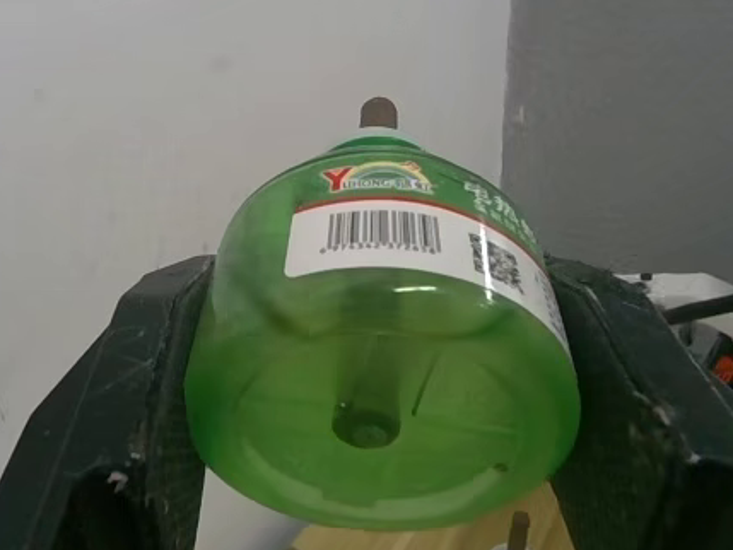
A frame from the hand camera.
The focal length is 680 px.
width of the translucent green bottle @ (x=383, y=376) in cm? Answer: 4.6 centimeters.
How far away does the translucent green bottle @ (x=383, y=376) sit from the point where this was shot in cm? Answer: 6.8 centimeters.
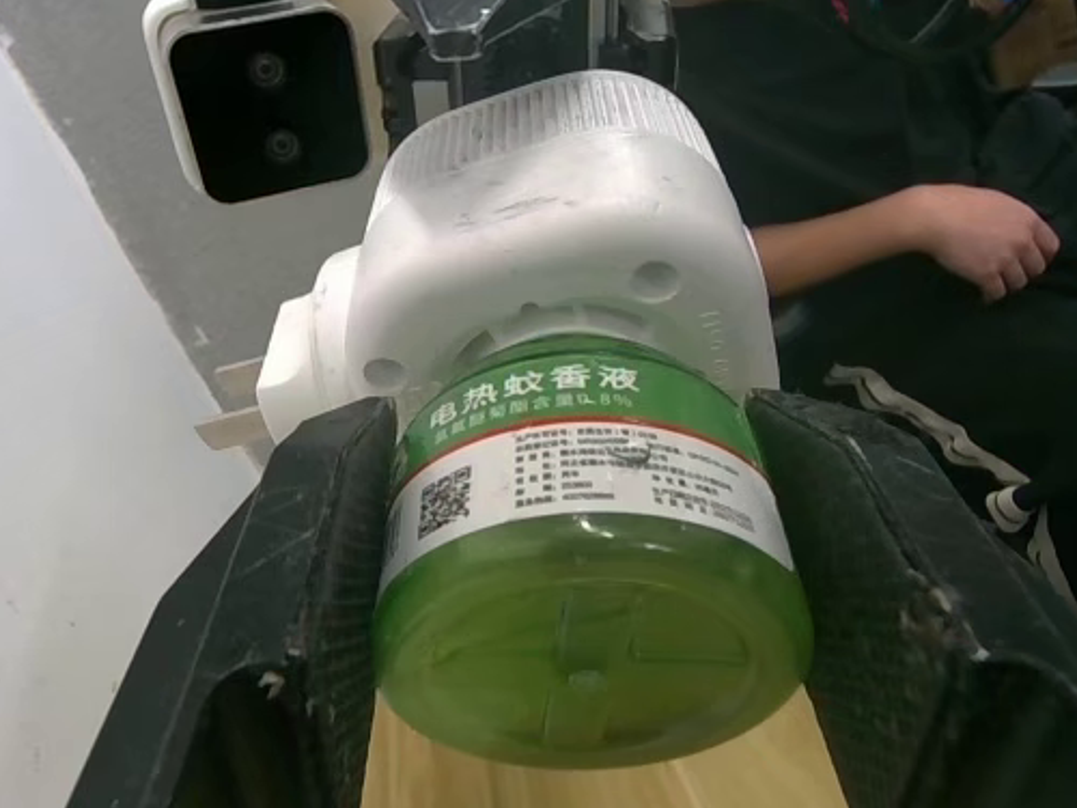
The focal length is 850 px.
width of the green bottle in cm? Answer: 3.6 centimeters.
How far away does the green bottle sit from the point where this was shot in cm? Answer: 7.1 centimeters.
